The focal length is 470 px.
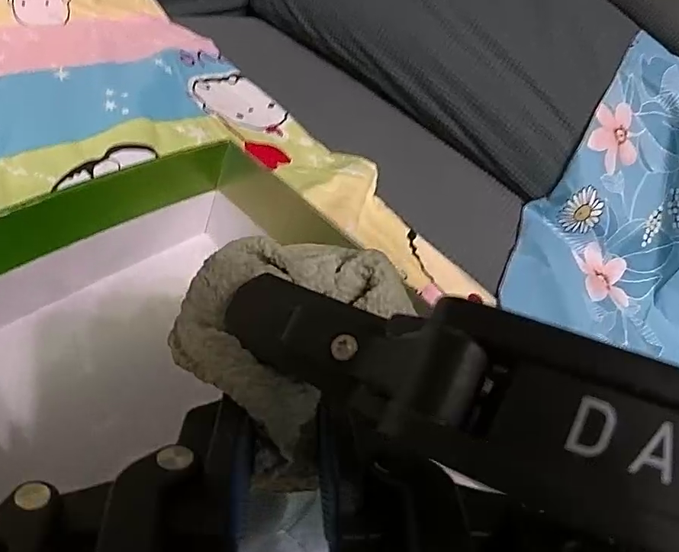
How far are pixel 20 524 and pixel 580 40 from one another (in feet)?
2.320

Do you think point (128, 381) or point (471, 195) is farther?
point (471, 195)

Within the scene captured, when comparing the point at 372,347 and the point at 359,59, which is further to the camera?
the point at 359,59

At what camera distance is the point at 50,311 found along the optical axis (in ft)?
0.658

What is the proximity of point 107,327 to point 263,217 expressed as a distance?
0.100m

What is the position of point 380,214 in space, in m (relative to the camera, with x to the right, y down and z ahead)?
(0.035, -0.051, 0.394)

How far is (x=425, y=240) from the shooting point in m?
0.396

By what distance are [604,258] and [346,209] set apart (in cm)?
42.0

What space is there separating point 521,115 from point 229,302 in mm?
547

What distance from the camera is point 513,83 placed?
1.779 feet

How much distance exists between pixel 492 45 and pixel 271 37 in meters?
0.320

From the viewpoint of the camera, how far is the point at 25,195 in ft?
0.790

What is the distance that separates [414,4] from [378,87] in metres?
0.133

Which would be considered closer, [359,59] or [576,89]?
[576,89]

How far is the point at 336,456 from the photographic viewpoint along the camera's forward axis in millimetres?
85

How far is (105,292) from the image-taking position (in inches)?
8.79

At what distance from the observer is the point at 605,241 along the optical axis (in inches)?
21.99

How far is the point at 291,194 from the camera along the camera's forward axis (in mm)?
230

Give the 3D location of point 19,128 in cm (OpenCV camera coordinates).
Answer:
(-23.3, -10.7, 27.3)

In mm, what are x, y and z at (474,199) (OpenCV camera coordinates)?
(157, -86, 520)

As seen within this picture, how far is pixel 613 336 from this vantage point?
1.587ft

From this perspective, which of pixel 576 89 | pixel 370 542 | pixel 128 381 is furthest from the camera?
pixel 576 89

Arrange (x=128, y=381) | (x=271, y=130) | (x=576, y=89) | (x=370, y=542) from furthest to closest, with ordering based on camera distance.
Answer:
(x=576, y=89) > (x=271, y=130) > (x=128, y=381) > (x=370, y=542)
